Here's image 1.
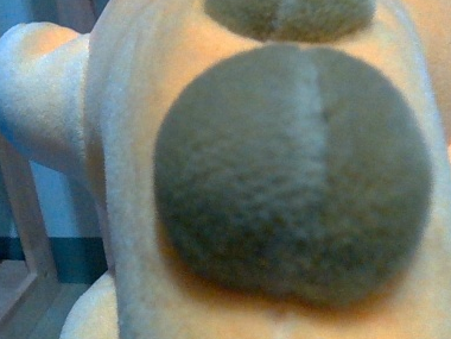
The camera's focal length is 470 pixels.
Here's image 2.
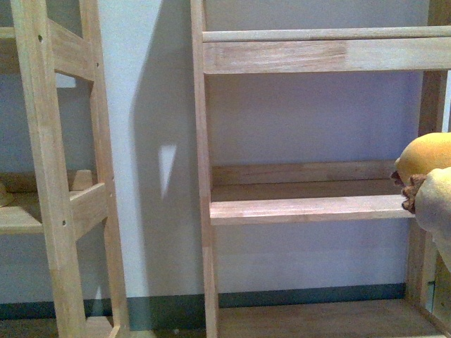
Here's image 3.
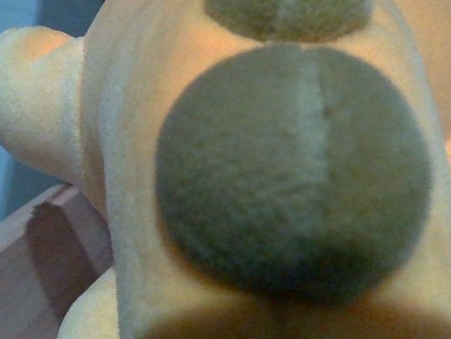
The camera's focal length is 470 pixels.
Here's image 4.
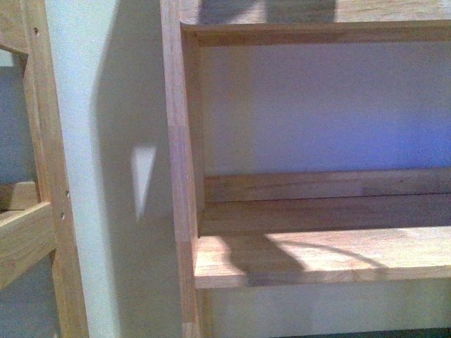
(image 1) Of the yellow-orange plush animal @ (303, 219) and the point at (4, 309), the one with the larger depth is the point at (4, 309).
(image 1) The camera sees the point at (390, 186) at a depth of 0.051 m.
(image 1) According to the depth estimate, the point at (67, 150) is 0.114 m from the camera.
